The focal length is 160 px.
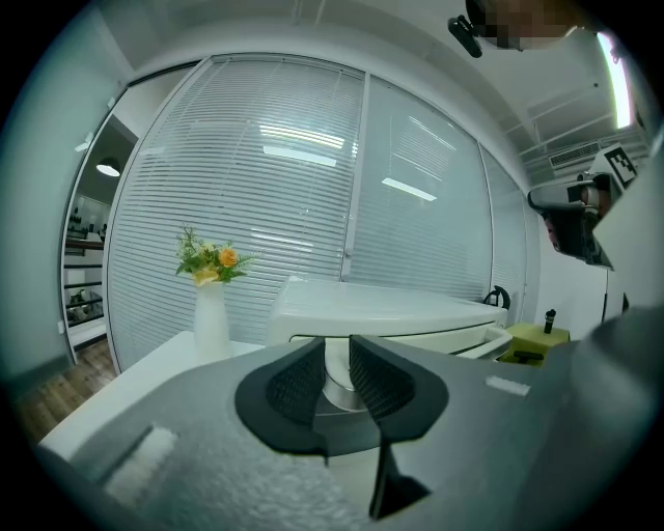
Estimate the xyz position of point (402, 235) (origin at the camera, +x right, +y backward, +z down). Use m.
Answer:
(0.291, -0.631, -0.116)

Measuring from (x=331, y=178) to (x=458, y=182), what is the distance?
0.81 metres

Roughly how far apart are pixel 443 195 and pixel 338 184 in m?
0.59

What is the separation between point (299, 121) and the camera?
1.762 feet

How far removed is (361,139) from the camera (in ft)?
1.92

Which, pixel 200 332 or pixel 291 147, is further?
pixel 291 147

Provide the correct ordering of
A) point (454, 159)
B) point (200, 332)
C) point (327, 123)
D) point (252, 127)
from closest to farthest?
point (200, 332) < point (252, 127) < point (327, 123) < point (454, 159)

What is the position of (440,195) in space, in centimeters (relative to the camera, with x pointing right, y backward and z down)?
(56.4, -69.8, -35.8)

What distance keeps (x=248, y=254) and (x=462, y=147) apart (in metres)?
1.50

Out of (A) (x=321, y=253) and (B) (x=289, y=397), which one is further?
(A) (x=321, y=253)

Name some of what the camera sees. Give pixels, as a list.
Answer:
- oven (384, 308)

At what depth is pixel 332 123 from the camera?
572mm

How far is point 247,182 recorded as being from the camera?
0.49 metres

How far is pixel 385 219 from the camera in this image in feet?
2.01

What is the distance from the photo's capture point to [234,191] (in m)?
0.48

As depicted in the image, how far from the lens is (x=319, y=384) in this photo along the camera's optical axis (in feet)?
0.32

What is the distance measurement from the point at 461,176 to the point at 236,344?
144.5 cm

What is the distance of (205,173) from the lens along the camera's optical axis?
45.0 centimetres
